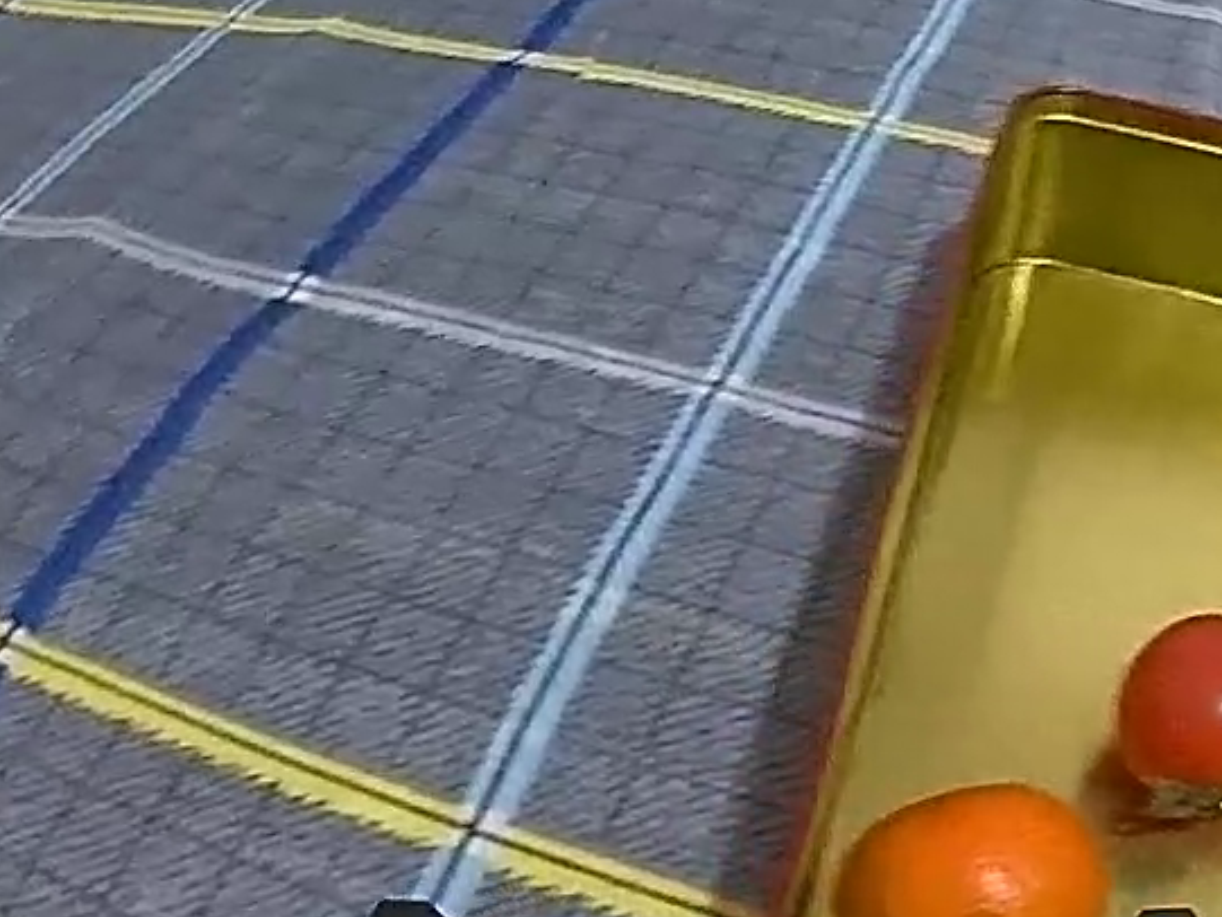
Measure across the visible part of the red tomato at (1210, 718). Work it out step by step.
Real size ≈ 2.8 cm
Edges: (1210, 615), (1210, 796)
Size in pixels = 796 − 615 = 181 px
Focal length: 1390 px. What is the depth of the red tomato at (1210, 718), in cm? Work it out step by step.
Depth = focal length × real size ÷ size in pixels = 1390 × 2.8 ÷ 181 = 21.5 cm
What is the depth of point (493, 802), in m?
0.219
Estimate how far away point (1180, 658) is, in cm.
20.7
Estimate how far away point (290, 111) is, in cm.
34.9
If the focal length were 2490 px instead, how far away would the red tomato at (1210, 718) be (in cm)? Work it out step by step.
Depth = focal length × real size ÷ size in pixels = 2490 × 2.8 ÷ 181 = 38.5 cm
